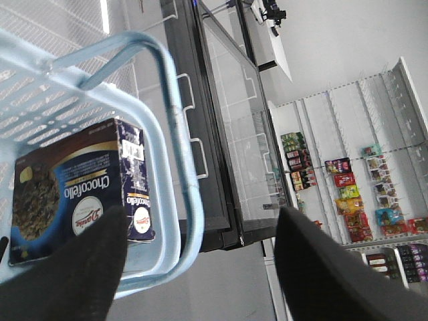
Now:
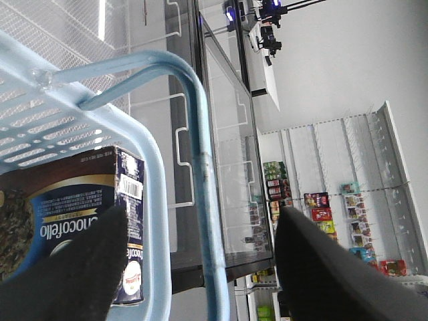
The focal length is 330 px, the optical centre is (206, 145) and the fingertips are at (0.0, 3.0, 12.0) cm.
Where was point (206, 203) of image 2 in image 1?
[177, 143]
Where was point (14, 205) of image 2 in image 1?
[41, 176]
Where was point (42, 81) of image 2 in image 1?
[45, 69]
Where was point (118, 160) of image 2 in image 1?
[118, 129]
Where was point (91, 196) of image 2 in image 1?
[100, 160]
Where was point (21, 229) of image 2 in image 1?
[48, 194]
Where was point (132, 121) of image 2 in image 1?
[127, 96]
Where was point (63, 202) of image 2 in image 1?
[80, 168]
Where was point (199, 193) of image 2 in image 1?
[171, 136]
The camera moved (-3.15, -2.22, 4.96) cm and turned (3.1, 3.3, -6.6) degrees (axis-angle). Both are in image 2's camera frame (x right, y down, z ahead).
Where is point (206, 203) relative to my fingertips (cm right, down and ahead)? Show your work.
Match in image 1: (177, 143)
Lens distortion: small
Corrected for the turn = (177, 143) rotated by (-3.1, -3.3, 6.6) degrees = (157, 156)
Shift in x = 157 − 206 = -49 px
Pixels from centre = 157 − 206 = -49 px
Depth = (focal length × move right − pixels from centre × move ahead) ÷ shift = (330 × (-3.15) − (-49) × 4.96) ÷ (-49) = (-1039.5 − (-243.04)) ÷ (-49) = -796.46 ÷ (-49) = 16.3 cm
Right of the camera = (x − centre x) × depth ÷ focal length = (206 − 206) × 16.3 ÷ 330 = 0.0 cm
Down from the camera = (y − centre y) × depth ÷ focal length = (203 − 145) × 16.3 ÷ 330 = 2.9 cm
Offset = (right, down, depth) − fingertips = (0.0, 2.9, 16.3) − (0.0, 3.0, 12.0) = (0.0, -0.1, 4.3) cm
Would closing now pinch that exact spot? no
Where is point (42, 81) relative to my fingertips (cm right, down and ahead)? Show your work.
Match in image 1: (45, 69)
Lens distortion: small
Corrected for the turn = (45, 69) rotated by (-3.1, -3.3, 6.6) degrees = (32, 66)
Shift in y = 66 − 81 = -15 px
Pixels from centre = 66 − 145 = -79 px
Depth = (focal length × move down − pixels from centre × move ahead) ÷ shift = (330 × (-2.22) − (-79) × 4.96) ÷ (-15) = (-732.6 − (-391.84)) ÷ (-15) = -340.76 ÷ (-15) = 22.7 cm
Right of the camera ≈ -11.1 cm
Down from the camera ≈ -4.3 cm
Offset = (right, down, depth) − fingertips = (-11.1, -4.3, 22.7) − (0.0, 3.0, 12.0) = (-11.1, -7.3, 10.7) cm
Would closing now pinch that exact spot? no
